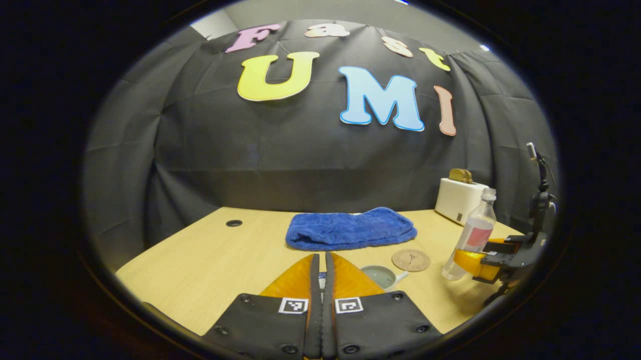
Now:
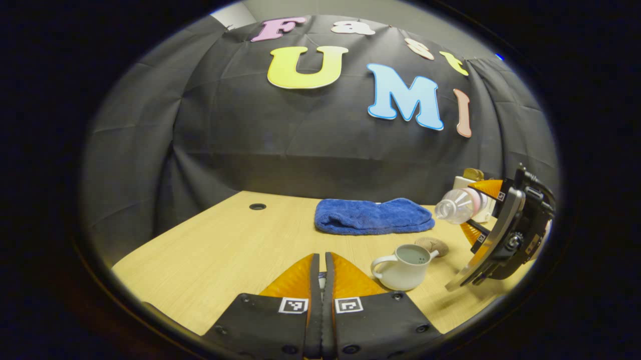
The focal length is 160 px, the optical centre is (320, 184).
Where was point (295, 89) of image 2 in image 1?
[264, 101]
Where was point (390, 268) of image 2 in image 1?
hidden
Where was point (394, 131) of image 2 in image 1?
[370, 137]
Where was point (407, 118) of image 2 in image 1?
[384, 121]
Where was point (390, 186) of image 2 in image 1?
[370, 194]
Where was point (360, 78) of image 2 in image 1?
[332, 83]
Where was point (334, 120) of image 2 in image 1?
[305, 130]
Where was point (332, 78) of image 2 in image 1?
[301, 86]
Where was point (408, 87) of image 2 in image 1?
[384, 88]
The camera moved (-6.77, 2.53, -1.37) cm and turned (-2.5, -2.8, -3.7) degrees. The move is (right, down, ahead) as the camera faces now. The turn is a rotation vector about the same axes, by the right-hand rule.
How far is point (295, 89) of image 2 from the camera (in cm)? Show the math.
Match in image 1: (264, 101)
Lens distortion: too large to triangulate
Estimated depth ~ 53.7 cm
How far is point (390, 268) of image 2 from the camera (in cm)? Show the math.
Match in image 1: hidden, so can't triangulate
Estimated depth ~ 20.1 cm
